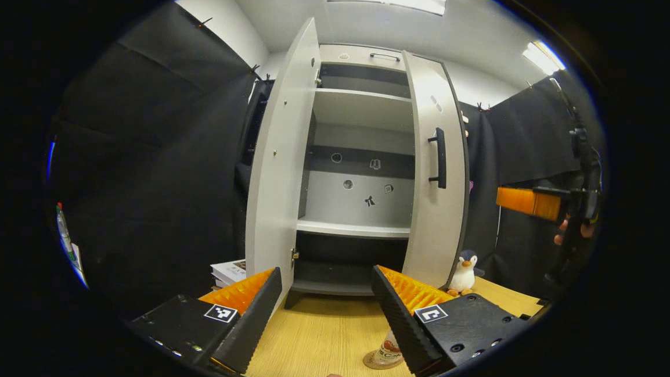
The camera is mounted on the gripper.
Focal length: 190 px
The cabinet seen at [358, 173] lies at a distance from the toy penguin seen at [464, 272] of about 659 millimetres.
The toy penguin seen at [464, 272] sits 554 millimetres from the camera.
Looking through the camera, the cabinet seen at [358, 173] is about 737 millimetres away.
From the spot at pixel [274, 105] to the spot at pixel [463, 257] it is 817 millimetres.
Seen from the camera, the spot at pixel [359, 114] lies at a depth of 628 millimetres.
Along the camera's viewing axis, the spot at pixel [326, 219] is 733 millimetres out.
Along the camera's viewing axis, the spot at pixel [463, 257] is 572 millimetres out.
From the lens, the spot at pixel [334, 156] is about 738 millimetres away.
